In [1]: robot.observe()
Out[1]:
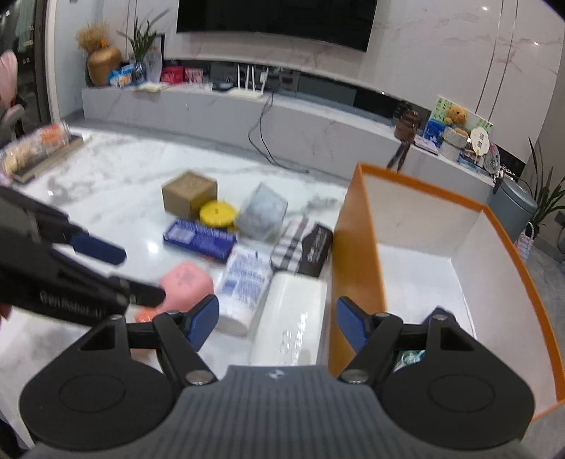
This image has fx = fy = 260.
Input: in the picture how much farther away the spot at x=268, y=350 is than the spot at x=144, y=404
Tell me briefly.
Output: Estimated 6.5 inches.
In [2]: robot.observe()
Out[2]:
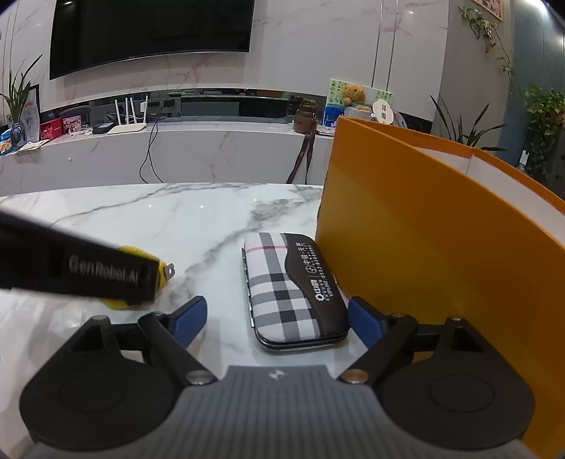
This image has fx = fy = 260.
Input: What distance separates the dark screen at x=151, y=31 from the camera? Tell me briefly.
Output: 34.1 inches or so.
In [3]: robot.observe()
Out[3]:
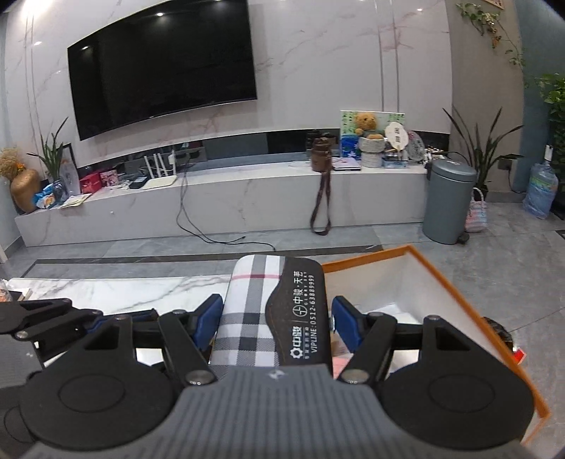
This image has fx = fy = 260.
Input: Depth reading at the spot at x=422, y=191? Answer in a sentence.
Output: I'd say 49.3 inches.
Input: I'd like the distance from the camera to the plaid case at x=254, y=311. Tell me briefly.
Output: Looks like 4.7 inches.
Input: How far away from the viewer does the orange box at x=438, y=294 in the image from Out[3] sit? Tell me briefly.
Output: Approximately 10.4 inches.
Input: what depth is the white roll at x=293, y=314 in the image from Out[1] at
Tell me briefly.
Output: 9.1 inches, roughly.
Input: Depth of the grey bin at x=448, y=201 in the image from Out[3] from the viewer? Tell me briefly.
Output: 41.5 inches.
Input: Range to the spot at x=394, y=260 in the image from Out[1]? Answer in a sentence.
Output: It's roughly 13.4 inches from the lens.
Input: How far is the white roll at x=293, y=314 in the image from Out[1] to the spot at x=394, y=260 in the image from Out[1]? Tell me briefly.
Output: Close to 7.3 inches.
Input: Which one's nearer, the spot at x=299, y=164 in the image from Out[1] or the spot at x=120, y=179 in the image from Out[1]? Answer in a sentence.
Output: The spot at x=120, y=179 in the image from Out[1] is in front.
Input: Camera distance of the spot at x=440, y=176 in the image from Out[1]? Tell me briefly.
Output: Maybe 44.4 inches.
